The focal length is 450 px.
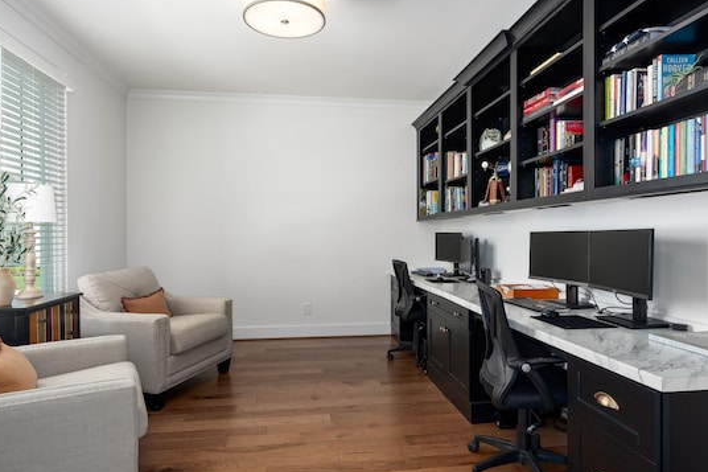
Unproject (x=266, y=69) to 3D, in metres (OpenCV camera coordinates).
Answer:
(-0.79, -1.49, 4.09)

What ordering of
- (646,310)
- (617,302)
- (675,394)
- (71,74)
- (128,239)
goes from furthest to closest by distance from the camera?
(128,239), (71,74), (617,302), (646,310), (675,394)

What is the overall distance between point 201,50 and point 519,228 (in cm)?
291

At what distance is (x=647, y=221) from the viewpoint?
2254 millimetres

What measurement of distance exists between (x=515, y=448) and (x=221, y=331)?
2.43 meters

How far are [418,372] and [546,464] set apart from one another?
4.98ft

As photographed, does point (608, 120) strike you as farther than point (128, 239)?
No

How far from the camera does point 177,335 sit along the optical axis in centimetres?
325

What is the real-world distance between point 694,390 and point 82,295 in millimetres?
3546

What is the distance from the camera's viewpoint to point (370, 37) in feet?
11.1

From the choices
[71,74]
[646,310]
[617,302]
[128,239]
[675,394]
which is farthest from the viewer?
[128,239]

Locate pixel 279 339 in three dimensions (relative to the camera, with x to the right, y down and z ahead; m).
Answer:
(-0.82, 1.13, 4.95)

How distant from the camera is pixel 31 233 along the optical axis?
2.89m

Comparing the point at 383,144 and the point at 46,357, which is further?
the point at 383,144

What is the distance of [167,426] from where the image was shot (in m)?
2.83

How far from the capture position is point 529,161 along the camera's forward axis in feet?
9.02

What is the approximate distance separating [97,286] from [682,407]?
3521 mm

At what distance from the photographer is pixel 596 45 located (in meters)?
2.09

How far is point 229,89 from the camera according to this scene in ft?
15.4

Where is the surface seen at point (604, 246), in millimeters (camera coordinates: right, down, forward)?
(1265, 54, 2253)

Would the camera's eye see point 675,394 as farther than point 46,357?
No

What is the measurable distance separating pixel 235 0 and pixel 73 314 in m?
2.30

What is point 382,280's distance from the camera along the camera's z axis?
5.14 m
